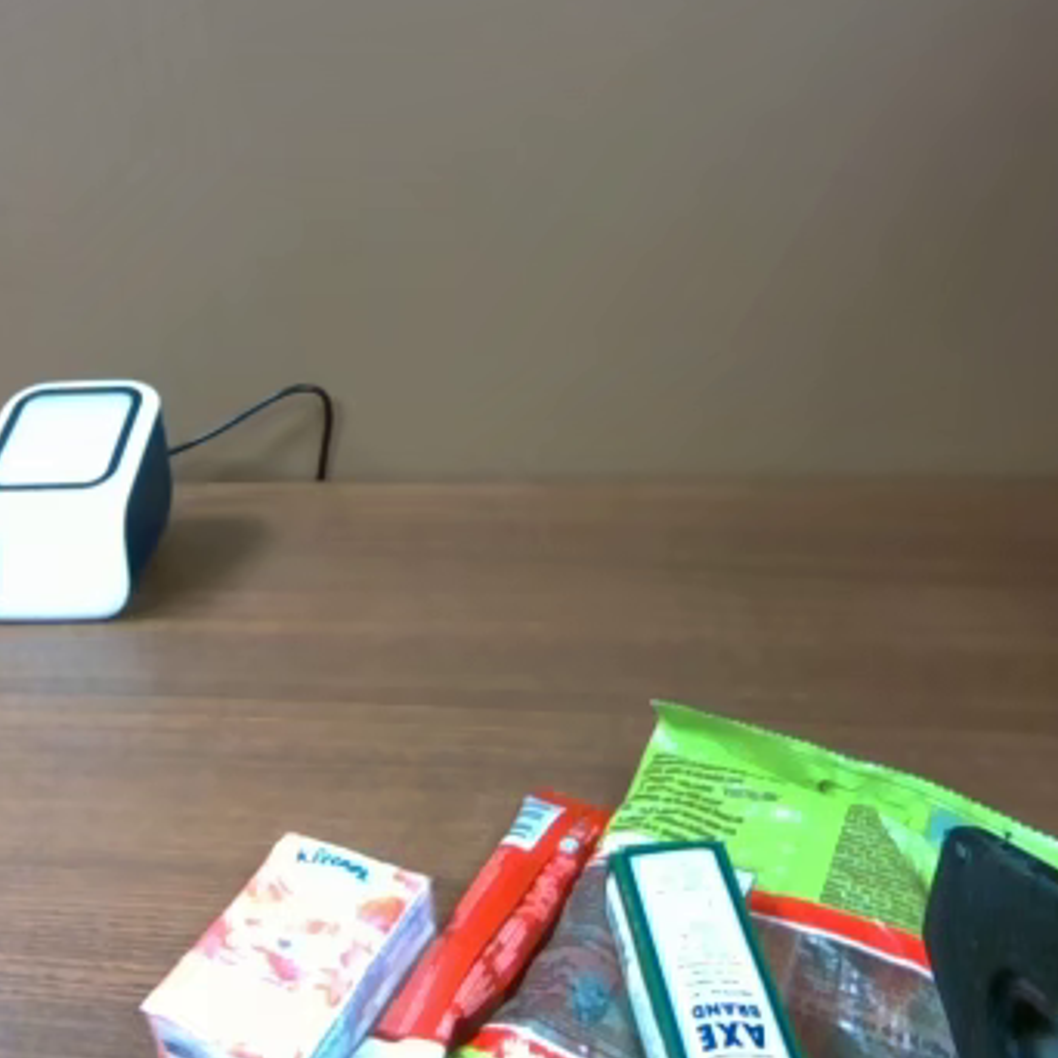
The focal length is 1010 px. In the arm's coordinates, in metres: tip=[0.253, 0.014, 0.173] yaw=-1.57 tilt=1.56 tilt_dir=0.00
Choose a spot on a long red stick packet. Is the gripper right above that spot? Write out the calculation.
Long red stick packet: pixel (471, 966)
Where the gripper would land: below the picture
Gap right in the picture ≈ -0.001 m
Gap up in the picture ≈ 0.128 m
Picture right, in the arm's axes = (cos(yaw), sin(yaw)) = (cos(-1.57), sin(-1.57)) = (0.001, -1.000)
Picture up, in the arm's axes = (-sin(yaw), cos(yaw)) = (1.000, 0.001)
Move = gap right × picture right + gap up × picture up = -0.001 × (0.001, -1.000) + 0.128 × (1.000, 0.001) = (0.128, 0.001) m
Target = tip + move = (0.253, 0.014) + (0.128, 0.001) = (0.381, 0.015) m
Length of the move = √(0.128² + 0.001²) = 0.128 m
Lined up (within 0.02 m)? 0.128 ≥ 0.02, so no
